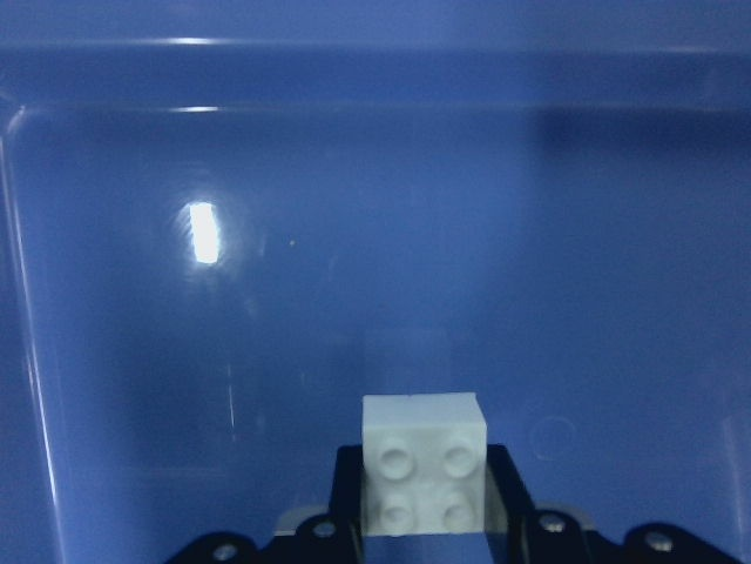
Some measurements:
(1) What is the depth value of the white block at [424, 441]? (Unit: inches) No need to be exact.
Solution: It's roughly 6 in from the lens.
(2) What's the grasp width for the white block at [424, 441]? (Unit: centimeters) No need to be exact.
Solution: Around 3 cm across.
